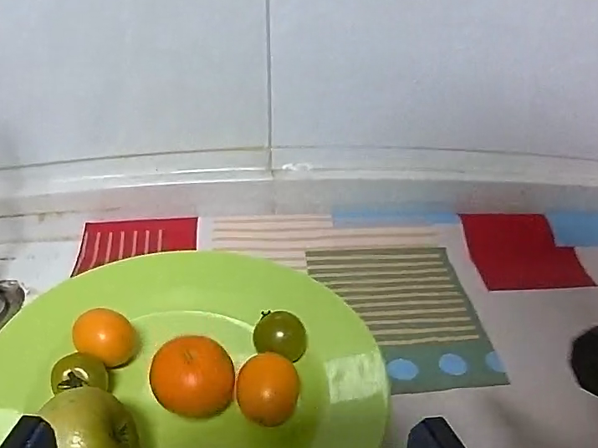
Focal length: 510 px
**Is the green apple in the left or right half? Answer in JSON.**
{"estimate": "left"}

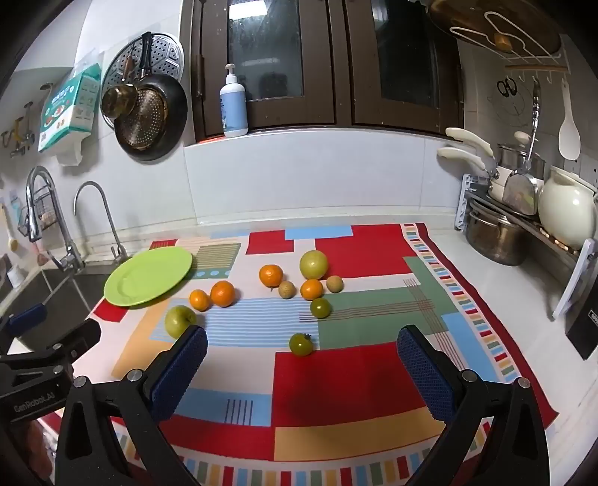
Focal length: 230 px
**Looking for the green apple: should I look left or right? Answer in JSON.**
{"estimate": "left"}

